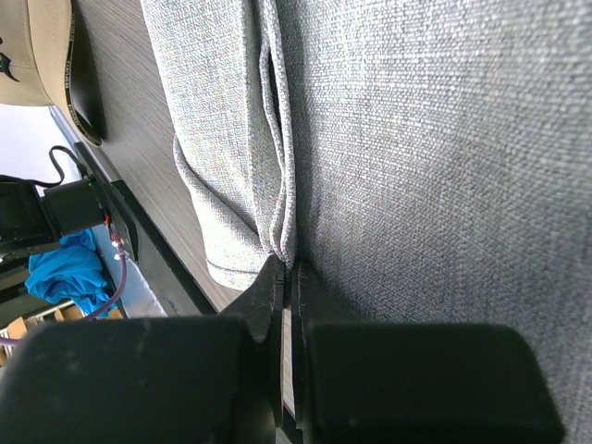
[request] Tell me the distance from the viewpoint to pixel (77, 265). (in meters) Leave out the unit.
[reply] 0.794
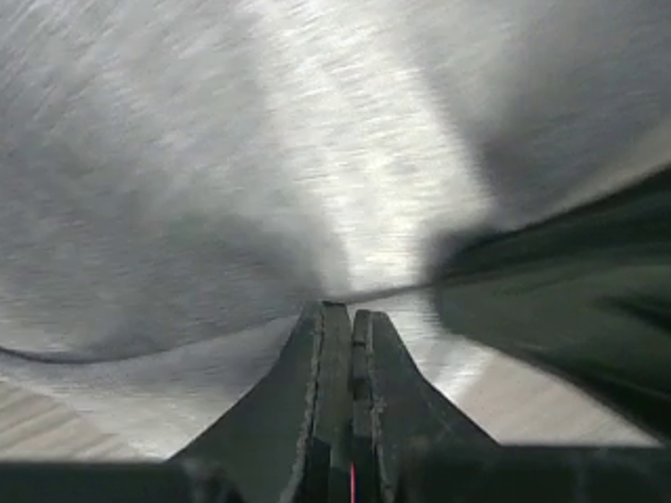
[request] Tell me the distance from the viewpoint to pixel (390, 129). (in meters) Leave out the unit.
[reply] 0.144
